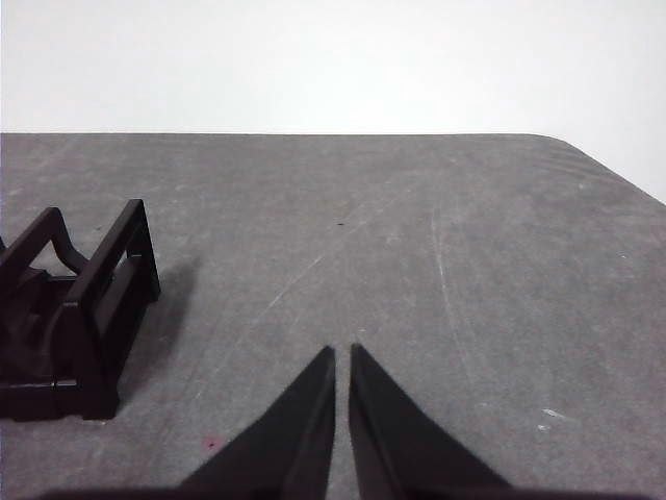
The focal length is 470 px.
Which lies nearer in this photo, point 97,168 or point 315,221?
point 315,221

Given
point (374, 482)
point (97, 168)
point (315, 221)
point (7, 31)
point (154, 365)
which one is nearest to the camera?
point (374, 482)

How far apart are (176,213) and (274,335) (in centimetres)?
21.6

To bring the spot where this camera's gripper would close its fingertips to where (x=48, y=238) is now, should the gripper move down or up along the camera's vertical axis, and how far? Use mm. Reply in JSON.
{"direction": "up", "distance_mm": 36}

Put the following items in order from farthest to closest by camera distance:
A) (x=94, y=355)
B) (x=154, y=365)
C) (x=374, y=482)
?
(x=154, y=365) → (x=94, y=355) → (x=374, y=482)

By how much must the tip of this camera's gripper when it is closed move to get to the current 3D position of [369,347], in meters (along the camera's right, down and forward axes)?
(0.018, 0.037, 0.192)

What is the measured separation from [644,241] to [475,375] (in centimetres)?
28.4

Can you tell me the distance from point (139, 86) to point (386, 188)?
1.261 feet

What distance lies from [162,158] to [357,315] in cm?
38.5

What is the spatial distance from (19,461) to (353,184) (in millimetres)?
407

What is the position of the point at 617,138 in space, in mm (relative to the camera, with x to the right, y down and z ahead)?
(443, -177, 756)

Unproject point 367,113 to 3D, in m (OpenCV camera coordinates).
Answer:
(0.040, -0.204, 0.707)

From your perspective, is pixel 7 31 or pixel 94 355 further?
pixel 7 31

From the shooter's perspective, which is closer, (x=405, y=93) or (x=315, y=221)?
(x=315, y=221)

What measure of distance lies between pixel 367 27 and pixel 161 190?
359 mm

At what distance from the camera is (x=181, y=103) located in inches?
26.58

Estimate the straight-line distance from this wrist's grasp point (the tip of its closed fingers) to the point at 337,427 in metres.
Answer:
0.152

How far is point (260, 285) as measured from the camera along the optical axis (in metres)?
0.371

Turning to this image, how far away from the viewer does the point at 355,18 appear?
640 mm

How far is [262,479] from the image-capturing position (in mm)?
68

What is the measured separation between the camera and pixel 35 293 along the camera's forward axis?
321 mm

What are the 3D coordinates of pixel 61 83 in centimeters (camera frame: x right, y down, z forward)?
(-38.4, -22.6, 64.7)

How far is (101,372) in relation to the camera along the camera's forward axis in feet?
0.801

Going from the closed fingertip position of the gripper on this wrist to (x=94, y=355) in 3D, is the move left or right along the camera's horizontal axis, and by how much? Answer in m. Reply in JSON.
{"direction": "left", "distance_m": 0.125}

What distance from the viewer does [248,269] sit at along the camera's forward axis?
38.9 cm

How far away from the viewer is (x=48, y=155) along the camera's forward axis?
23.34 inches

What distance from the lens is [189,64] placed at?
0.649 m
